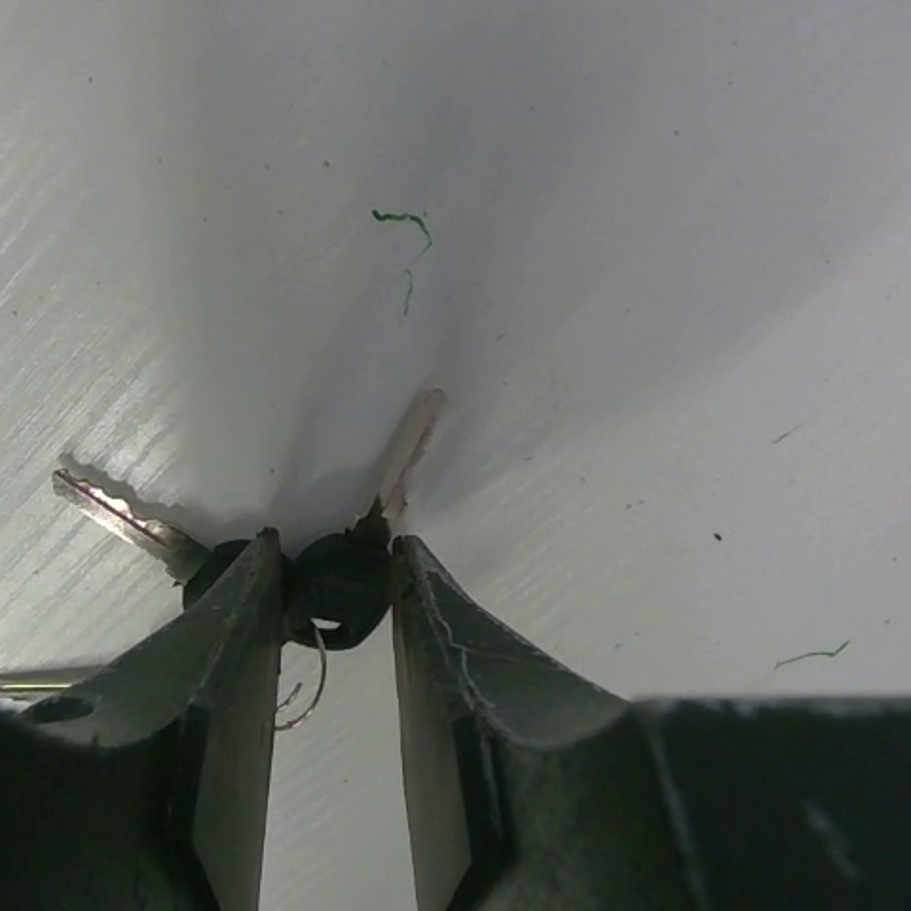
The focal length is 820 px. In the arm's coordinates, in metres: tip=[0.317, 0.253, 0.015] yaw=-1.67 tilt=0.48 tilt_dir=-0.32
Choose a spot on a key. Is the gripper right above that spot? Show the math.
Key: pixel (340, 585)
Spot straight below the gripper: (331, 534)
Gap right in the image ≈ 0.001 m
Gap up in the image ≈ -0.009 m
Image right, in the arm's axes = (cos(yaw), sin(yaw)) = (cos(-1.67), sin(-1.67)) = (-0.099, -0.995)
Image up, in the arm's axes = (-sin(yaw), cos(yaw)) = (0.995, -0.099)
Move = gap right · image right + gap up · image up = 0.001 · (-0.099, -0.995) + (-0.009) · (0.995, -0.099) = (-0.009, 0.000) m
Goal = tip + move = (0.317, 0.253) + (-0.009, 0.000) = (0.308, 0.253) m
Distance to move = √((-0.009)² + 0.000²) = 0.009 m
Lined up (within 0.02 m)? 0.009 < 0.02, so yes
